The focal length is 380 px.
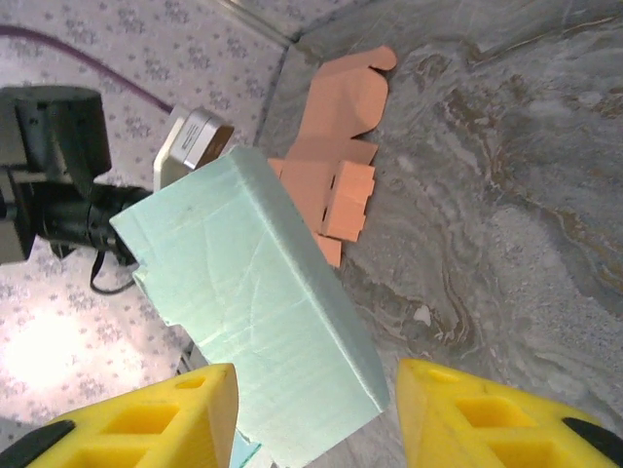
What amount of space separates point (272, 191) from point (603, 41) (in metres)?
0.345

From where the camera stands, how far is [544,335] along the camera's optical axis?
28.9cm

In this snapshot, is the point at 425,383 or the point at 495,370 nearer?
the point at 425,383

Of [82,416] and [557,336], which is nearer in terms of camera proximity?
[82,416]

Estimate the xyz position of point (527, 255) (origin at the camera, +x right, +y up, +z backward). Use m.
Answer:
(0.178, -0.018, -0.314)

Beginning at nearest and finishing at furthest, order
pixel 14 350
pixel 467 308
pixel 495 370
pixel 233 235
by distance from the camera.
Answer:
pixel 233 235 < pixel 495 370 < pixel 467 308 < pixel 14 350

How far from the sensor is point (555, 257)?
29.7 cm

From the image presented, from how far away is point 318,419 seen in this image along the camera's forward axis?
119mm

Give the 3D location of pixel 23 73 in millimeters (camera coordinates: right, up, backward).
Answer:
(-473, 263, -616)

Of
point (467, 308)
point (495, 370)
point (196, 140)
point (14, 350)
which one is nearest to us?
point (196, 140)

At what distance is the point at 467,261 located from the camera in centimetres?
35.6

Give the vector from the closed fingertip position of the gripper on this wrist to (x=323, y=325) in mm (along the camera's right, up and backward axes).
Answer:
(2, 7, -25)

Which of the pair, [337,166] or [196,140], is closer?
[196,140]

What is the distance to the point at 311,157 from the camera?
58.2 cm

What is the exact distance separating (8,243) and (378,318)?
1.124 feet

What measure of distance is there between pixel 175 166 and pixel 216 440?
236 millimetres

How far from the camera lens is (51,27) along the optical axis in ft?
2.048

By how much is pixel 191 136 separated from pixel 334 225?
24.4 cm

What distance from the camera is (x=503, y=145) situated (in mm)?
356

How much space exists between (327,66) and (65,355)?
0.716 m

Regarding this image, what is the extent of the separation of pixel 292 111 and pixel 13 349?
664 millimetres

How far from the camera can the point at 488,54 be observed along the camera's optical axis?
0.397 metres

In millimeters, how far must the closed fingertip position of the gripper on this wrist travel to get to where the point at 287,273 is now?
33

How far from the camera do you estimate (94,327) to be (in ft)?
2.432

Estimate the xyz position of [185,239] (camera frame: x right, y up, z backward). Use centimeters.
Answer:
(-3.7, -0.1, -11.1)

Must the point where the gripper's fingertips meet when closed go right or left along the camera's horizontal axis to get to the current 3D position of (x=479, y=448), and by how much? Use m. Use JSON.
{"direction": "right", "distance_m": 0.024}

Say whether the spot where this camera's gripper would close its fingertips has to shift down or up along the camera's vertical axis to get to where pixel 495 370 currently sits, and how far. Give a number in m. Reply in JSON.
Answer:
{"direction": "down", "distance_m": 0.077}
